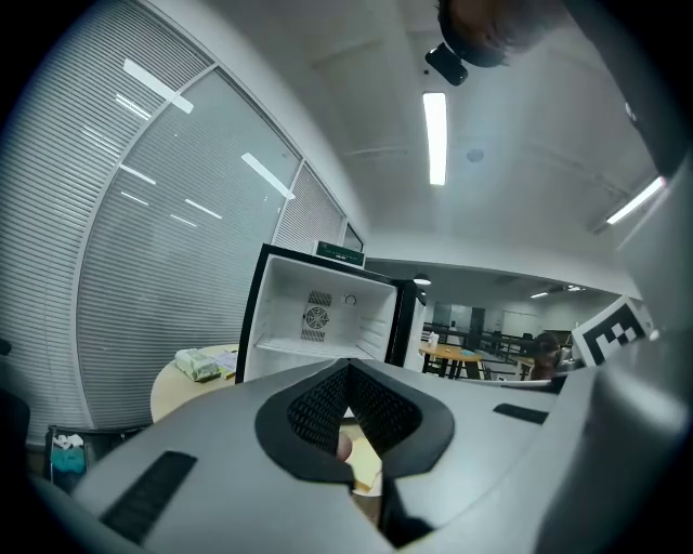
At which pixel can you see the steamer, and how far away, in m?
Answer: No steamer in view.
